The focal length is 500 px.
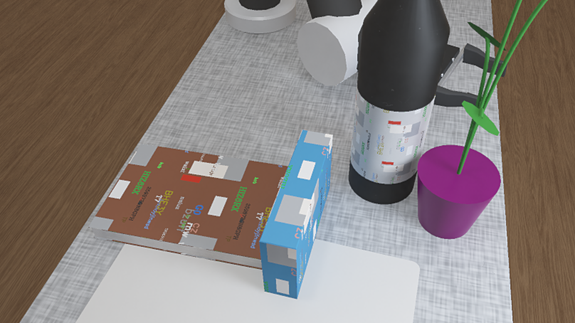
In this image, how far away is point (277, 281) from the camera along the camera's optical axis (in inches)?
21.20

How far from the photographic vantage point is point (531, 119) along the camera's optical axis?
1828 mm

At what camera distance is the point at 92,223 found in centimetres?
60.8

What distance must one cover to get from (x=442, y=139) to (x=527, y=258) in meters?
0.876

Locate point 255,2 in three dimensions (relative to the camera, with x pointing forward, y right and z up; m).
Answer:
(0.923, -0.058, 0.292)

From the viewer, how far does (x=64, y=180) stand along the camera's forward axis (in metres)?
1.668

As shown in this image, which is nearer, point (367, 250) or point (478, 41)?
point (367, 250)

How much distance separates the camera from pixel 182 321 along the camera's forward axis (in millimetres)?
540

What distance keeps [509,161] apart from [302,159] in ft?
4.361

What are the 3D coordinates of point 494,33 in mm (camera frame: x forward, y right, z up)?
(2242, 929, 575)

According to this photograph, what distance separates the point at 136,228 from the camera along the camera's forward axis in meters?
0.602

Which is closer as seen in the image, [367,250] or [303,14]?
[367,250]

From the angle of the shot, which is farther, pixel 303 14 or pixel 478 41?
pixel 303 14

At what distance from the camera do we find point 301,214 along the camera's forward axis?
1.693ft

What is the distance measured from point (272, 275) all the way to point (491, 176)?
269 mm

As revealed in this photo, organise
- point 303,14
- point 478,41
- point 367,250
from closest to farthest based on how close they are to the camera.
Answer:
point 367,250
point 478,41
point 303,14

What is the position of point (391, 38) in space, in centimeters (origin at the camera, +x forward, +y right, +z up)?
(48.4, 10.0, 11.8)

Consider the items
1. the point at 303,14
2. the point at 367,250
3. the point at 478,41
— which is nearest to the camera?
the point at 367,250

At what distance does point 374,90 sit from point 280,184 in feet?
0.609

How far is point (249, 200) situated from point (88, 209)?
43.89 inches

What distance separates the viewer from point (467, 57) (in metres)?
0.723

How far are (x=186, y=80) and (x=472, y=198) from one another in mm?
508

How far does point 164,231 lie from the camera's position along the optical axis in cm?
59.8
